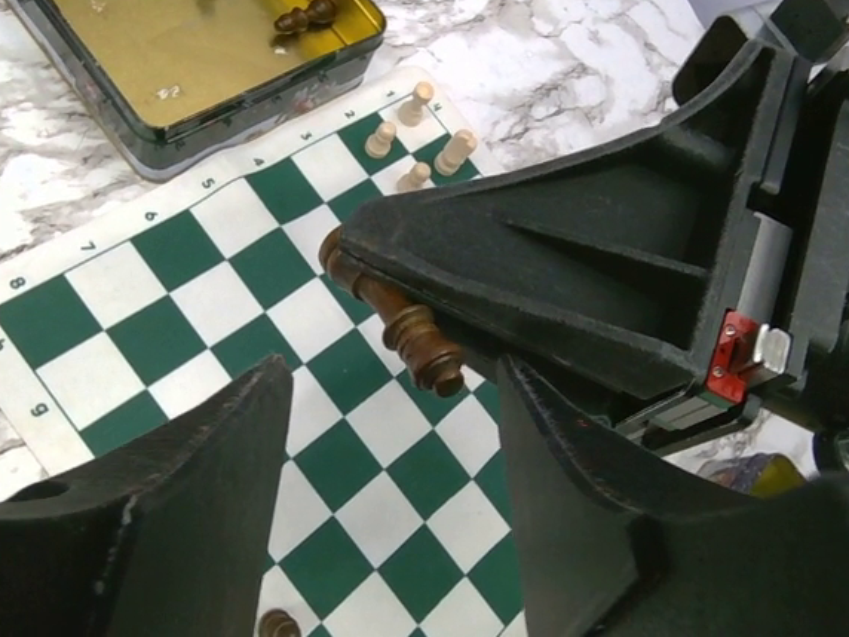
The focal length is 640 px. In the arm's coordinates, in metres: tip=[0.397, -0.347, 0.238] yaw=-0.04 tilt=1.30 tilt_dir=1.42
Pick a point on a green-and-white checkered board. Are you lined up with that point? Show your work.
Green-and-white checkered board: at (117, 321)
Going straight down, the gripper lands at: (391, 369)
Offset right in the image: about -0.078 m
Offset up in the image: about 0.076 m
Image right, in the arm's axes = (cos(yaw), sin(yaw)) = (cos(-0.04), sin(-0.04)) = (0.999, -0.040)
Image up, in the arm's axes = (-sin(yaw), cos(yaw)) = (0.040, 0.999)
Move = offset right * image right + offset up * image up = -0.078 * (0.999, -0.040) + 0.076 * (0.040, 0.999) = (-0.075, 0.079) m
New position = tip + move = (0.397, -0.347) + (-0.075, 0.079) = (0.322, -0.268) m
Distance to move = sqrt((-0.075)^2 + 0.079^2) = 0.109 m
Lined up (within 0.02 m)? 0.109 >= 0.02, so no
